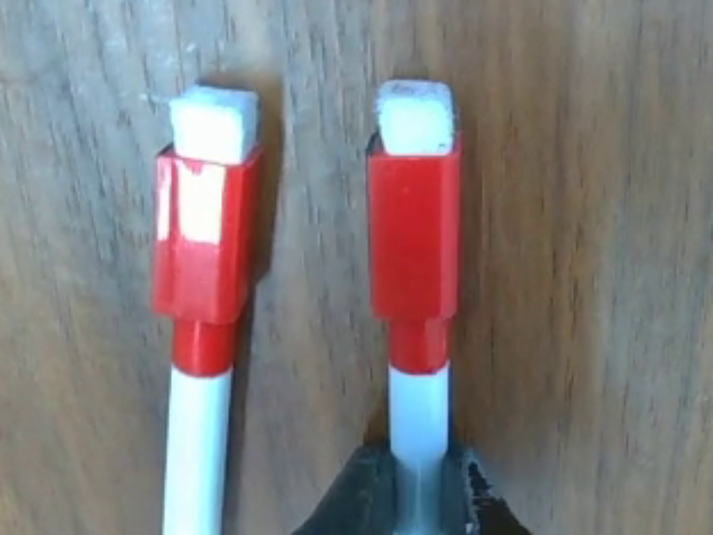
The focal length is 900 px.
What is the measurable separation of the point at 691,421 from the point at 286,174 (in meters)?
0.075

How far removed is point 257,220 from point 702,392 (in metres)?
0.075

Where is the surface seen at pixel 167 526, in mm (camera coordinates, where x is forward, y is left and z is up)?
(148, 31, -43)

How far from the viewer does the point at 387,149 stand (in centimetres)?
11.6

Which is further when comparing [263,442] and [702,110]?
[263,442]

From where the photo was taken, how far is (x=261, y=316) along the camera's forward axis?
0.461 ft

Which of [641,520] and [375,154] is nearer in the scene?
[375,154]

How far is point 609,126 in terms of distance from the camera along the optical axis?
0.410ft

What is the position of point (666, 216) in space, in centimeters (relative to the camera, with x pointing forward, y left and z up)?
(12.9, -4.5, 0.7)

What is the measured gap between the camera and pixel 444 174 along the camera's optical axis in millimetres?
116

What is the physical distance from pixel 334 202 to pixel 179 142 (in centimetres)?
2.4

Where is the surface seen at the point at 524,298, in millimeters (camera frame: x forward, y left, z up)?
(136, -26, -5)

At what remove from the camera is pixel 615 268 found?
133mm

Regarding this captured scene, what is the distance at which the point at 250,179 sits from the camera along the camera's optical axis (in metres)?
0.125

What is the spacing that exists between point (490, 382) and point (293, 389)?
0.103 ft

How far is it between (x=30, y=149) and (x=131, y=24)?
24 millimetres

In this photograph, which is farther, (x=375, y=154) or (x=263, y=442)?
(x=263, y=442)

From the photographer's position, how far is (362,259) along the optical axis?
5.33 inches

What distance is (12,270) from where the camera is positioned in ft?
0.464

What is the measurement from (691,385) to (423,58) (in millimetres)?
66

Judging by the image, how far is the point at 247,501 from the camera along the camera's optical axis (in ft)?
0.506
